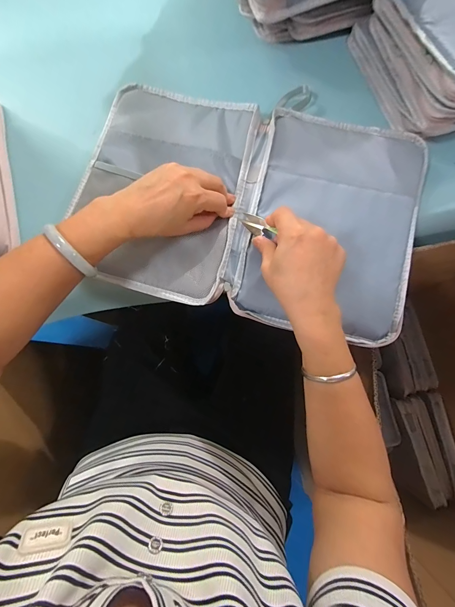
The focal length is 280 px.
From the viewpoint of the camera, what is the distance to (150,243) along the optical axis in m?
0.360

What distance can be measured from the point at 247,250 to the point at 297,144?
15.8 cm

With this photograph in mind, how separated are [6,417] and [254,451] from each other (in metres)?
0.384

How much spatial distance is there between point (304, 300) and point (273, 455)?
279 millimetres

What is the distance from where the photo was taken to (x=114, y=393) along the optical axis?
1.674 feet

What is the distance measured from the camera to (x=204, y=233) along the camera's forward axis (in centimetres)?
36.3

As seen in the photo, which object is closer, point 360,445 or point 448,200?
point 360,445

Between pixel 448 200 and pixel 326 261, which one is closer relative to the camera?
pixel 326 261

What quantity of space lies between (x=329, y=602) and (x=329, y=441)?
11.4 centimetres

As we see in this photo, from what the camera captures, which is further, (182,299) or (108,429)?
(108,429)

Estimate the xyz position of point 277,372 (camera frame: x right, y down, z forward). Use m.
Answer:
(0.085, 0.116, 0.474)

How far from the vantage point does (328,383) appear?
28.5 centimetres

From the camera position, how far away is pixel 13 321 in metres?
0.262

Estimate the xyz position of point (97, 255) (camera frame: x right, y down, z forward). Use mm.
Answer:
(-136, -50, 293)

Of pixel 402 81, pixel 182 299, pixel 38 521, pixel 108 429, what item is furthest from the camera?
pixel 108 429

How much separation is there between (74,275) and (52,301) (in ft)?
0.117

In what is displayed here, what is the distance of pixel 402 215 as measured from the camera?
1.194 feet

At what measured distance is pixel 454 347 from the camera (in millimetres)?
787

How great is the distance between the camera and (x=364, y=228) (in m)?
0.359

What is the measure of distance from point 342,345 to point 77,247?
0.929 feet

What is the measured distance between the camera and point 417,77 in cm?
35.9

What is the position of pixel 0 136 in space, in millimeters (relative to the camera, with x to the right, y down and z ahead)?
(-314, -231, 387)

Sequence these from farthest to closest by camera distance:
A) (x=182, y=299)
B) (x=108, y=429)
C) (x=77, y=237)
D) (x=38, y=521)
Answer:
(x=108, y=429)
(x=182, y=299)
(x=77, y=237)
(x=38, y=521)
